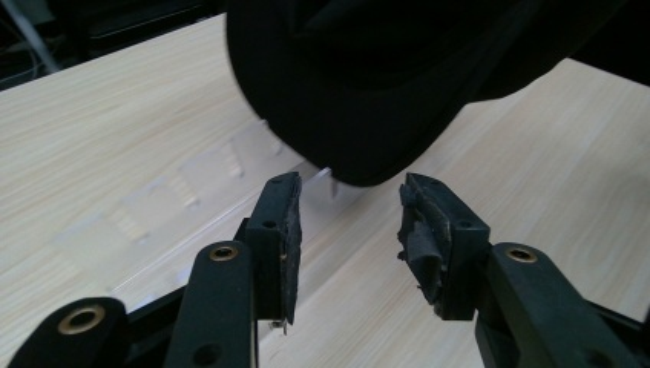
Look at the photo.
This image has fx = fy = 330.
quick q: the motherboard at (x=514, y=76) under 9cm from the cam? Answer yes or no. I'd need a view that shows the motherboard, and this one doesn't.
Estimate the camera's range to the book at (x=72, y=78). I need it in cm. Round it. I can't find the book in this picture.
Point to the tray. (x=190, y=190)
